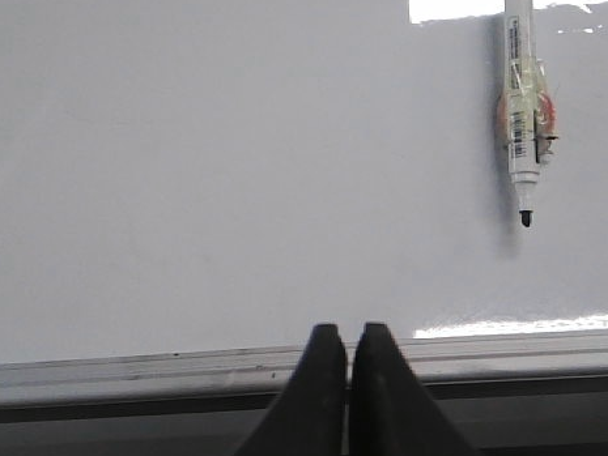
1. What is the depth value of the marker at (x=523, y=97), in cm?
31.2cm, roughly.
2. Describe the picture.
A white marker with a black tip is held near the upper right of a pale board with a metallic lower edge, and dark gripper fingers show at the bottom.
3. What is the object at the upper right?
It is a marker with its black tip pointing down.
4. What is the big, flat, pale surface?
It looks like a whiteboard.
